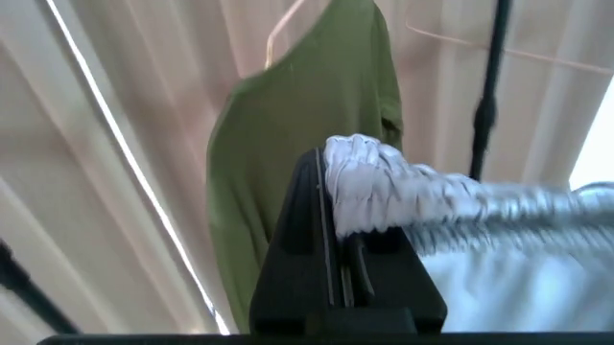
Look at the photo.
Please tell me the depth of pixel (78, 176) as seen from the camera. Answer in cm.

61.1

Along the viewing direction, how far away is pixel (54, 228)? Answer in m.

0.635

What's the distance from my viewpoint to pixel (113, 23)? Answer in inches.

19.7

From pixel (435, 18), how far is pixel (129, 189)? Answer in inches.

28.6

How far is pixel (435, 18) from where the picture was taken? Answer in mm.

633

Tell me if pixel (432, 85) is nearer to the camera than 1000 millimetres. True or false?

true

